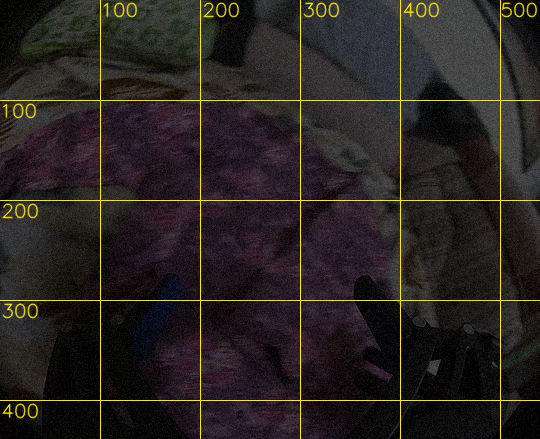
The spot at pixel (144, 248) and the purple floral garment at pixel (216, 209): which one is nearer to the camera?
For the spot at pixel (144, 248) versus the purple floral garment at pixel (216, 209), closer to the camera is the spot at pixel (144, 248).
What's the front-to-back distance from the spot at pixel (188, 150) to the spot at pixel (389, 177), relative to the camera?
Taking the spot at pixel (188, 150) as the reference, the spot at pixel (389, 177) is farther away by 45.0 cm.
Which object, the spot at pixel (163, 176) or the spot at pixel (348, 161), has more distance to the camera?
For the spot at pixel (163, 176) versus the spot at pixel (348, 161), the deeper object is the spot at pixel (348, 161).
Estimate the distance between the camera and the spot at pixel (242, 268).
Measured from the camera, the spot at pixel (242, 268) is 19.3 cm away.
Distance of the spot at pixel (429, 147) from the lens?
The spot at pixel (429, 147) has a depth from the camera of 66.0 cm.
